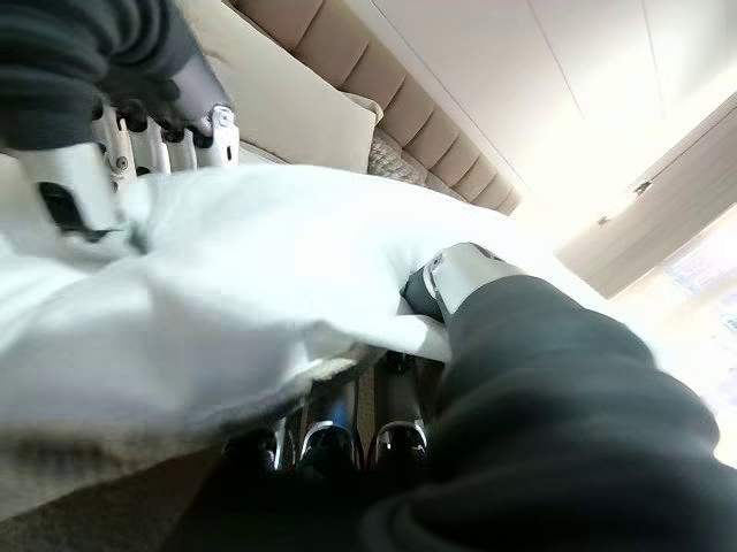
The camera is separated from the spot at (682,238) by 83.2 in.
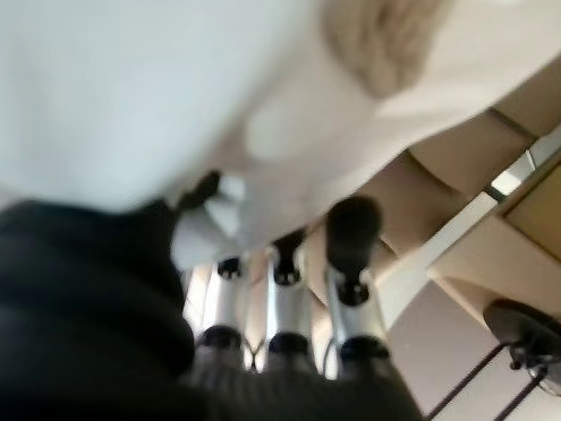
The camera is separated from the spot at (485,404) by 28.6 in.
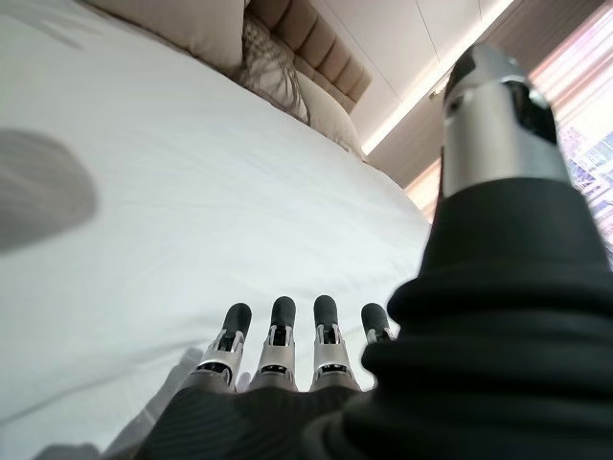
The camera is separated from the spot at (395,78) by 91.4 in.
